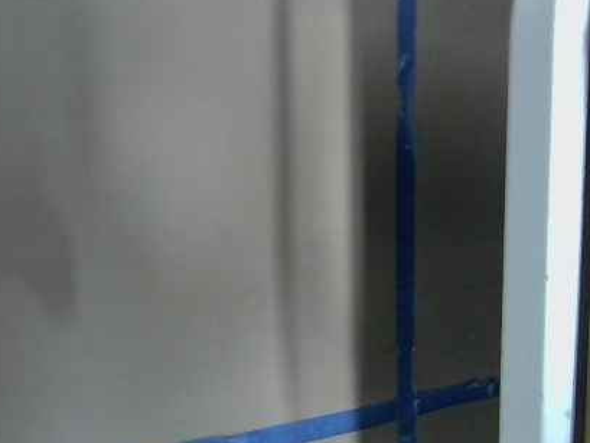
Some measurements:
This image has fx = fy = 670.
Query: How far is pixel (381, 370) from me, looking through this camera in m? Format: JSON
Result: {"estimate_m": 0.284}
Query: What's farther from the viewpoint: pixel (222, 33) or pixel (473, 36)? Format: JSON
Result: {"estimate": "pixel (473, 36)"}
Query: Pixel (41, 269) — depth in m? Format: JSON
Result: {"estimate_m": 0.216}
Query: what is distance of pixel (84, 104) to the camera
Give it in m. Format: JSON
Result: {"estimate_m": 0.221}
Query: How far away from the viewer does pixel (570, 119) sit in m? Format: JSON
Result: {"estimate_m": 0.133}
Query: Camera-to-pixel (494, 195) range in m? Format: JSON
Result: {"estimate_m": 0.311}
